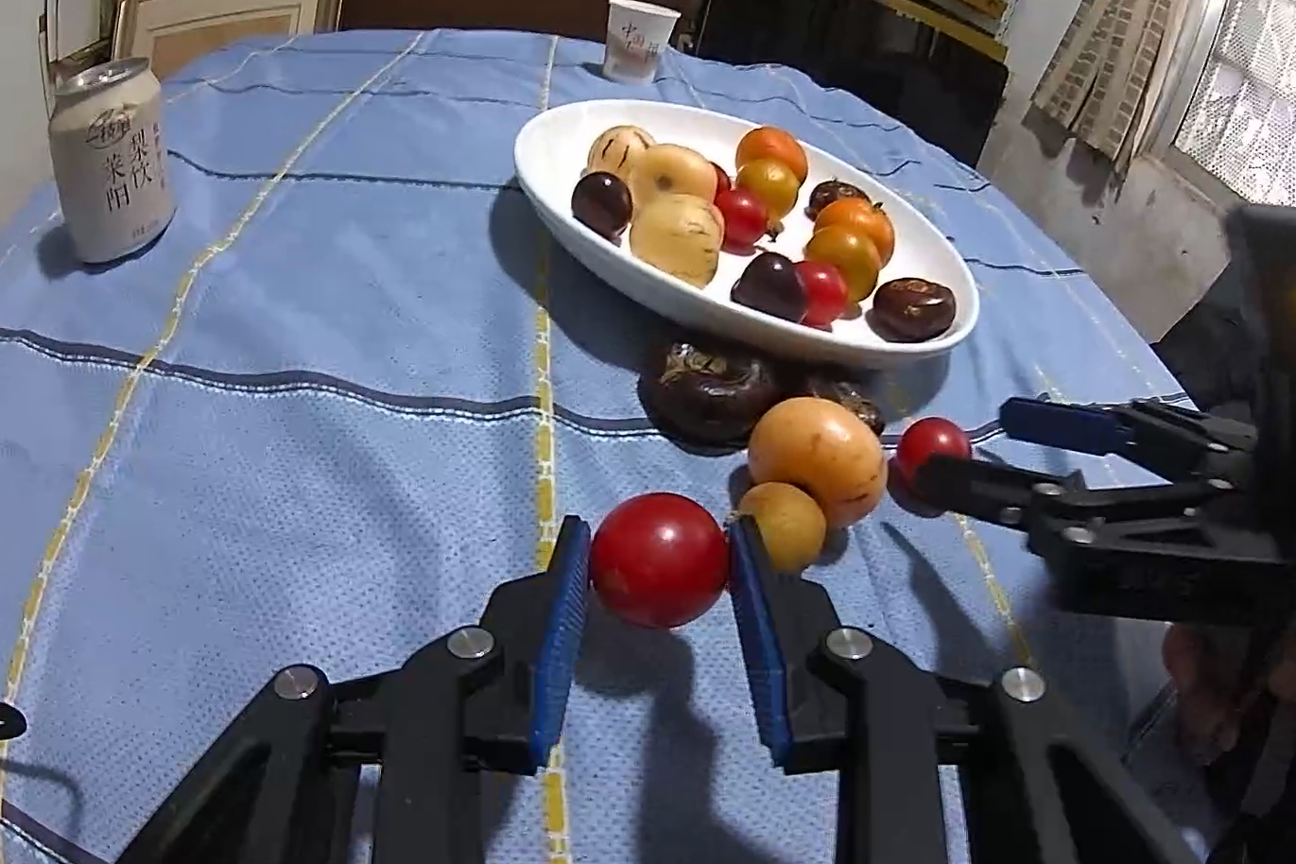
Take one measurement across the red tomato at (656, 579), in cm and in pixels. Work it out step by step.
Actual span ≈ 2.8 cm
Endpoints: (652, 627), (666, 493)
Span in pixels = √((666 − 652)² + (627 − 493)²) = 135 px
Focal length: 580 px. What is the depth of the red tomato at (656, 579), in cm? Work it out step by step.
Distance = focal length × actual span / span in pixels = 580 × 2.8 / 135 = 12.0 cm
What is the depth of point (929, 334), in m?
0.251
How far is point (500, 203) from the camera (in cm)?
28.6
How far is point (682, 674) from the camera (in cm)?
13.6
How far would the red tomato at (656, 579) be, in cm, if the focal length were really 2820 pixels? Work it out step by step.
Distance = focal length × actual span / span in pixels = 2820 × 2.8 / 135 = 58.5 cm
